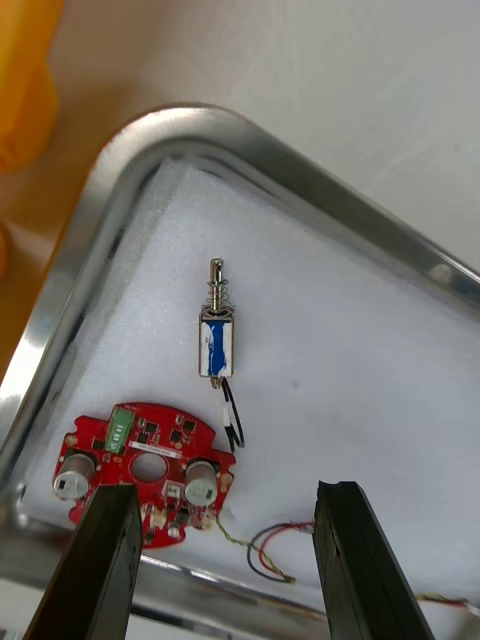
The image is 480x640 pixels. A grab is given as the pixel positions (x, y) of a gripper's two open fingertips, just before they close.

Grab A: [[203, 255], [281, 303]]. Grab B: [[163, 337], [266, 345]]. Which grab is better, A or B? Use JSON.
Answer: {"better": "B", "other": "slips"}

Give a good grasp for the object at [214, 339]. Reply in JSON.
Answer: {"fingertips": [[174, 313], [257, 313]]}

